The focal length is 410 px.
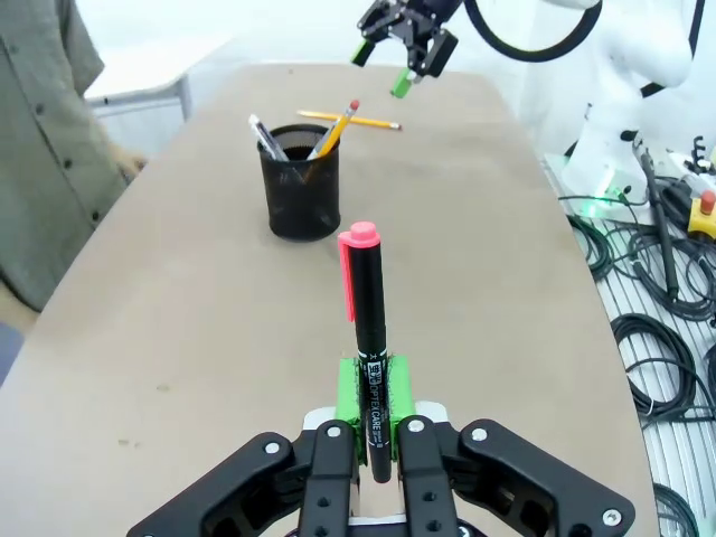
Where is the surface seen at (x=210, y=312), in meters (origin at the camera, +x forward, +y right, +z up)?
(0.357, -0.135, -0.036)

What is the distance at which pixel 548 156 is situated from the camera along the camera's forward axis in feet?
2.790

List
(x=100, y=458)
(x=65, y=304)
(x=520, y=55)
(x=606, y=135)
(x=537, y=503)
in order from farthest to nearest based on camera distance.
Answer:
1. (x=606, y=135)
2. (x=520, y=55)
3. (x=65, y=304)
4. (x=100, y=458)
5. (x=537, y=503)

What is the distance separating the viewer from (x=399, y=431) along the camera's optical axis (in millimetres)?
102

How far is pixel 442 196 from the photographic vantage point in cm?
48.7

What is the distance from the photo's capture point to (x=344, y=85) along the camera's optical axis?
74.1cm

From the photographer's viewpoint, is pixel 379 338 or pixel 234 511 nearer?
pixel 234 511

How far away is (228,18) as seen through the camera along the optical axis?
1631 millimetres

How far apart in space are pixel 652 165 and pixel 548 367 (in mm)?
826

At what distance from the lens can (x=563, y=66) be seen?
1.212 metres

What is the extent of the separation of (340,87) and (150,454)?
2.302 feet

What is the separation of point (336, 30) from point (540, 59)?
151.1 cm

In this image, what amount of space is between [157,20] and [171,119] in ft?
1.906

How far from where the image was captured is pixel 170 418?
0.283 metres

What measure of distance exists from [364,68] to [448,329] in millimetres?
695

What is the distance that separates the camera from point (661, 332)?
1.637 ft

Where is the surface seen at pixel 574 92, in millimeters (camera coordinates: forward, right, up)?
(1229, 792, 664)

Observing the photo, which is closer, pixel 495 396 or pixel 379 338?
pixel 379 338

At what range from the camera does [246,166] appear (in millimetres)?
528

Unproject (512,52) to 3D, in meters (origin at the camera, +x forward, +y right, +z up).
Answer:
(0.469, 0.213, 0.304)

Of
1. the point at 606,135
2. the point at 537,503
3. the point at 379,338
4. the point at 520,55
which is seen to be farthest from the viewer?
the point at 606,135

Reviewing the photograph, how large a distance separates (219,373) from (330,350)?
95 millimetres
